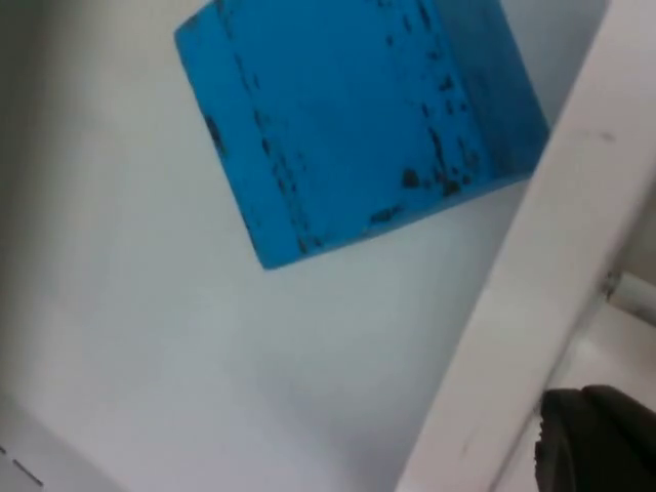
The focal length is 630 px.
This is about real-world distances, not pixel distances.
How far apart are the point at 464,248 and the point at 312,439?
3.24 inches

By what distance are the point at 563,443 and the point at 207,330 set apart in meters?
0.14

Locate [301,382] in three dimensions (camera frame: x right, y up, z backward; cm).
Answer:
(-1.0, -4.0, -20.1)

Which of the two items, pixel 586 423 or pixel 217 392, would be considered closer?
pixel 586 423

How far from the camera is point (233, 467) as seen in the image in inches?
8.64

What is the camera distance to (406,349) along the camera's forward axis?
177 millimetres

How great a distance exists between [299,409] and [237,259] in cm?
5.2

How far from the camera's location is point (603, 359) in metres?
0.14

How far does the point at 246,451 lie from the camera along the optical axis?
215mm

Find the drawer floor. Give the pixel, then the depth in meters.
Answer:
[205, 360], 0.215 meters

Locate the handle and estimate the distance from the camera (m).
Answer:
[631, 292], 0.137 m

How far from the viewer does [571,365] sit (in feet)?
0.48

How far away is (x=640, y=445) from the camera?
9.4 centimetres

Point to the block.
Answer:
[359, 123]

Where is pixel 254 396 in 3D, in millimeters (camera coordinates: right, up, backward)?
(-26, -47, -211)

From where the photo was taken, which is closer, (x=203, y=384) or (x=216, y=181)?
(x=216, y=181)

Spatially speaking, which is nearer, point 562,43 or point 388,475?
point 562,43

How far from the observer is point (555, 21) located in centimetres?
14.4

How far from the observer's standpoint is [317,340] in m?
0.20

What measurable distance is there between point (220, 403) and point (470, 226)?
0.359ft
